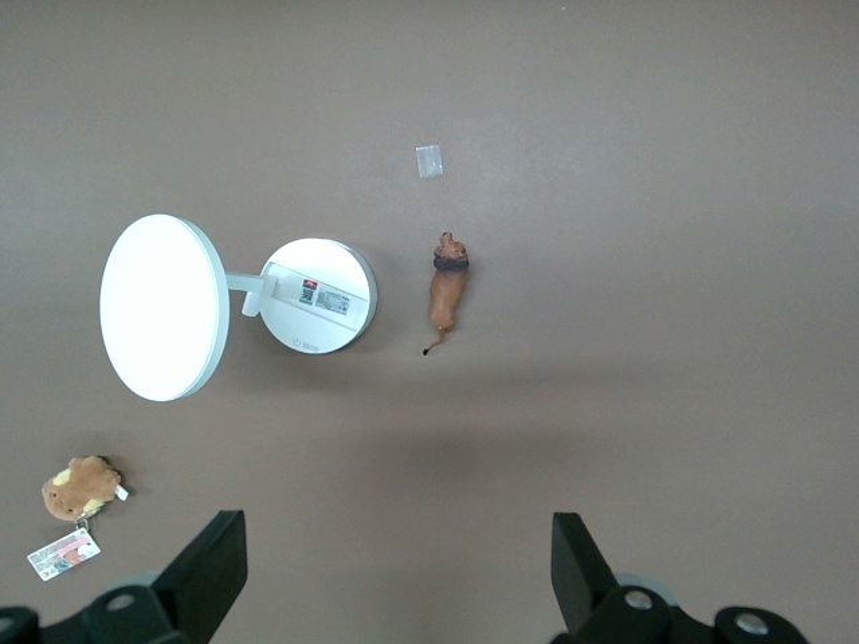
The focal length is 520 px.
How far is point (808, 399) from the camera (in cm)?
53.0
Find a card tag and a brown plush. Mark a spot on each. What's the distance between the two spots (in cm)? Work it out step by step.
Card tag: at (61, 554), depth ≈ 61.6 cm
Brown plush: at (83, 486), depth ≈ 57.5 cm
Gap across the image ≈ 10.9 cm
Depth gap = 61.6 − 57.5 = 4.1 cm
Total distance = √(gap across the image² + depth gap²) = √(10.9² + 4.1²) = 11.6 cm
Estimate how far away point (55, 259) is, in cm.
57.5
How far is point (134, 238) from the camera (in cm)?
32.9
